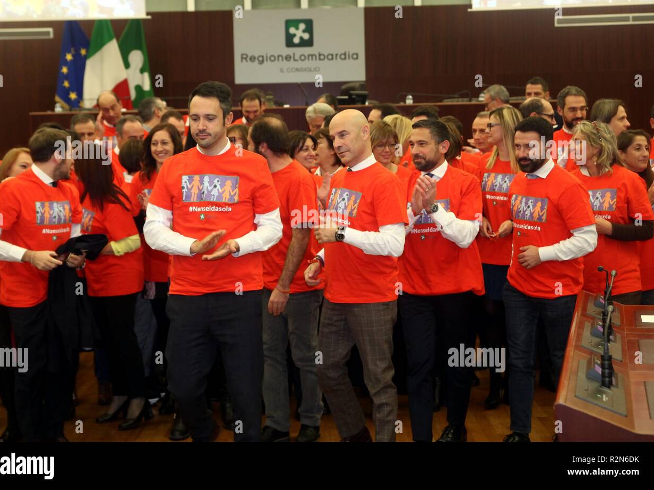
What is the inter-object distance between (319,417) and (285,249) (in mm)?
987

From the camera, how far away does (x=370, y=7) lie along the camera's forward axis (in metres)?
9.97

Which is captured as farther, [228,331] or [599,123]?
[599,123]

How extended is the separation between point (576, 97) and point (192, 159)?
3471 millimetres

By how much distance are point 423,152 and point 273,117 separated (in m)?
0.85

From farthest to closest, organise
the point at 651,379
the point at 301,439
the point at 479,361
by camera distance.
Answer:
the point at 479,361 → the point at 301,439 → the point at 651,379

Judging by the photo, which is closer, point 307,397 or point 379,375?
point 379,375

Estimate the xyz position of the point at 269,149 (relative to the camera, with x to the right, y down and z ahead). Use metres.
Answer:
(-0.30, -0.50, 3.96)

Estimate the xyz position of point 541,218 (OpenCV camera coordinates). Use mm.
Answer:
(1070, -130, 3763)

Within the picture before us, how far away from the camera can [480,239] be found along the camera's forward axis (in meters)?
4.78

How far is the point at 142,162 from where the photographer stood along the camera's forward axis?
452 cm

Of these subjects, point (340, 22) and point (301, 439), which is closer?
point (301, 439)

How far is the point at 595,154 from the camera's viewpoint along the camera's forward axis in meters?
4.23

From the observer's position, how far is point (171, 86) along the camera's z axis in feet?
33.5

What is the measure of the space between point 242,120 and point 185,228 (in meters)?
3.59

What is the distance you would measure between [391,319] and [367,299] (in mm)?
170

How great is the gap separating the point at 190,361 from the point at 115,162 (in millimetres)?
2406

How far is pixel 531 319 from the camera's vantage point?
3.85m

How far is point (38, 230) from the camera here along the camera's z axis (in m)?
3.87

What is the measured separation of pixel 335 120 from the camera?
3.47 metres

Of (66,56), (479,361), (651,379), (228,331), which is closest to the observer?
(651,379)

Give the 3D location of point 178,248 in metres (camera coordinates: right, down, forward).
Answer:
(-0.60, 0.01, 3.05)

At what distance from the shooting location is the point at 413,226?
3788 millimetres
